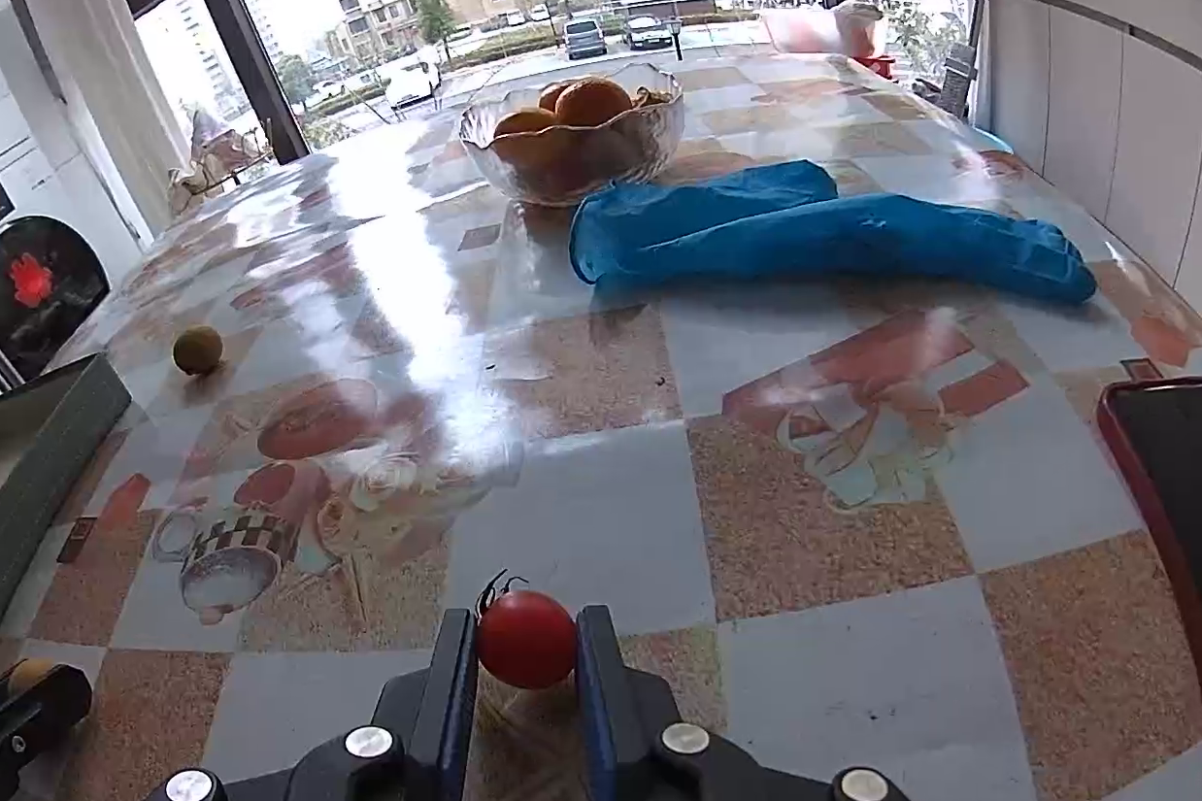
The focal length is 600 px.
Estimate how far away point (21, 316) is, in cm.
103.2
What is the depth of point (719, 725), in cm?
11.0
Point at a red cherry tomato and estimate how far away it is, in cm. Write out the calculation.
Position in the image: (528, 638)
Endpoints: (495, 678), (550, 597)
Span in pixels = √((550 - 495)² + (678 - 597)²) = 98 px
Real span ≈ 2.0 cm
Distance = focal length · real span / span in pixels = 600 · 2.0 / 98 = 12.2 cm
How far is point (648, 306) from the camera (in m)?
0.21
